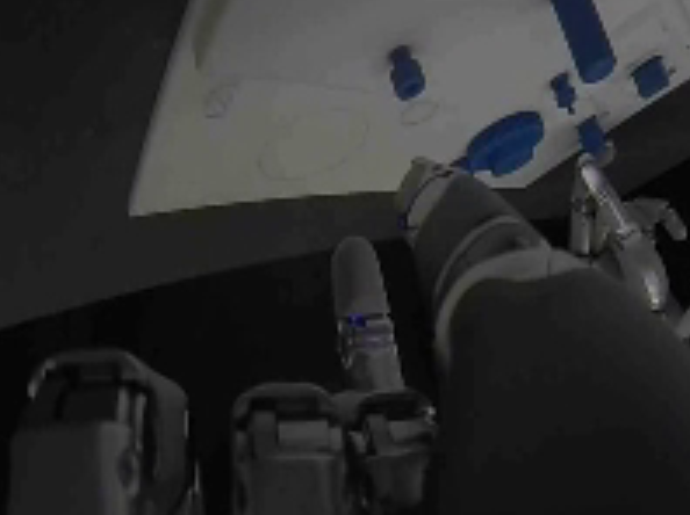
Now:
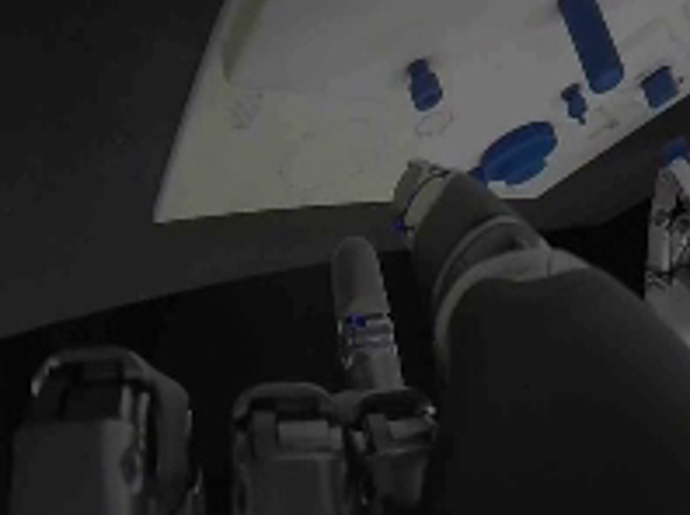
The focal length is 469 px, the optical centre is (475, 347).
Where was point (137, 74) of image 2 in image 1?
[106, 64]
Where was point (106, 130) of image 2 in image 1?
[76, 123]
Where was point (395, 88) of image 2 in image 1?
[377, 76]
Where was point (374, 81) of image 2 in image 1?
[356, 69]
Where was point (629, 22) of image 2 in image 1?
[620, 10]
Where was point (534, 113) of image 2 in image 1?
[522, 102]
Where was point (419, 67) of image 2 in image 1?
[401, 54]
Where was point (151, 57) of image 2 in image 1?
[120, 46]
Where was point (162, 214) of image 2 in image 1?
[136, 207]
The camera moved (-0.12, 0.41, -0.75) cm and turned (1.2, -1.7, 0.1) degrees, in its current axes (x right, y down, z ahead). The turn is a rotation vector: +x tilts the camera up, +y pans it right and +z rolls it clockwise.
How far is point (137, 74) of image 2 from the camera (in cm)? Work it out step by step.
Same point in image 1: (106, 64)
Lens distortion: too large to triangulate
Depth by eye ≈ 14.0 cm
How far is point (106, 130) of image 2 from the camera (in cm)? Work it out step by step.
Same point in image 1: (76, 123)
Lens distortion: too large to triangulate
Depth by eye ≈ 15.2 cm
